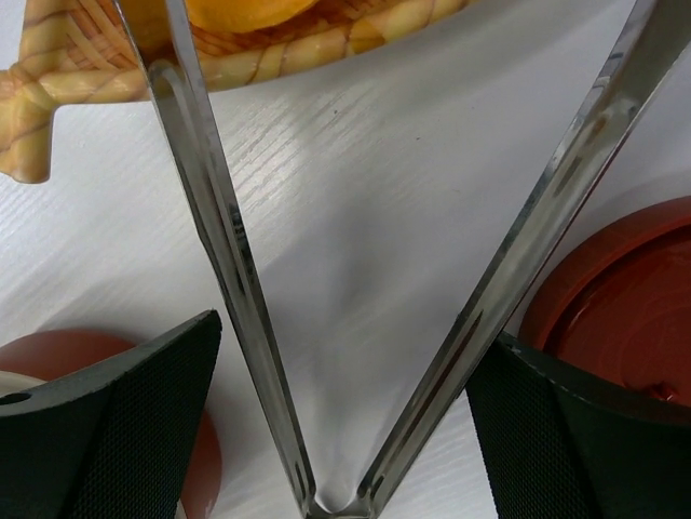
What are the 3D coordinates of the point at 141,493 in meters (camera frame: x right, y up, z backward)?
(-0.045, -0.051, -0.093)

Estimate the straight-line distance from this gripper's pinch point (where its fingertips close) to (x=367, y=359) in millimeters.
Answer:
23

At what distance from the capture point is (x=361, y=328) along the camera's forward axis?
15.6cm

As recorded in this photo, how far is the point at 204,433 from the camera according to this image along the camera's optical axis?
16.9 centimetres

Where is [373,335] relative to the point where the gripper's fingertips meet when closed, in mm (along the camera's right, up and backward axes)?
(14, -7, -8)

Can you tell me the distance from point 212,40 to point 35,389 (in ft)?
0.277

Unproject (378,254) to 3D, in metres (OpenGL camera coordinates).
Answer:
(0.011, 0.003, -0.146)

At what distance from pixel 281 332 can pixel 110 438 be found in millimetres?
84

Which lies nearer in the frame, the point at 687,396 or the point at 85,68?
the point at 85,68

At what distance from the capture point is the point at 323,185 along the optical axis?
0.464 ft

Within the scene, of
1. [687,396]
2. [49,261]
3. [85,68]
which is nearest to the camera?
[85,68]

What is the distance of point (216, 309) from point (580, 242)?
0.406 ft

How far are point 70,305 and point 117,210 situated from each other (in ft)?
0.163

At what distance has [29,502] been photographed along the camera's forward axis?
0.206 feet

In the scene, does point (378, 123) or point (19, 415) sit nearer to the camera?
point (19, 415)

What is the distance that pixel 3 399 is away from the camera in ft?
0.256

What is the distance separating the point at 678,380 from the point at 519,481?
3.31 inches

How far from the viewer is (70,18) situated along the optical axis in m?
0.094

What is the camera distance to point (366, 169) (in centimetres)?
13.8

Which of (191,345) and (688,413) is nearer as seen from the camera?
(688,413)

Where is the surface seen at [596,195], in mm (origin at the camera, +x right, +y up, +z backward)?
(78, 21, -130)

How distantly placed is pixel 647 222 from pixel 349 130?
0.308 feet

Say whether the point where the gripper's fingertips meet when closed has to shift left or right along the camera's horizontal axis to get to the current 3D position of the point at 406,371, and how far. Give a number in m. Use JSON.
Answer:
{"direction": "right", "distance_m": 0.027}

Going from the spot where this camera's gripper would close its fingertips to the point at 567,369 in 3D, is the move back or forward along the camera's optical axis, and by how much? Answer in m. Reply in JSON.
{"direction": "back", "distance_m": 0.052}

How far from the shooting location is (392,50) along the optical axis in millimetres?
125

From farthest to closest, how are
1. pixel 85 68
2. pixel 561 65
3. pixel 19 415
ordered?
pixel 561 65 → pixel 85 68 → pixel 19 415

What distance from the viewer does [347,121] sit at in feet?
0.439
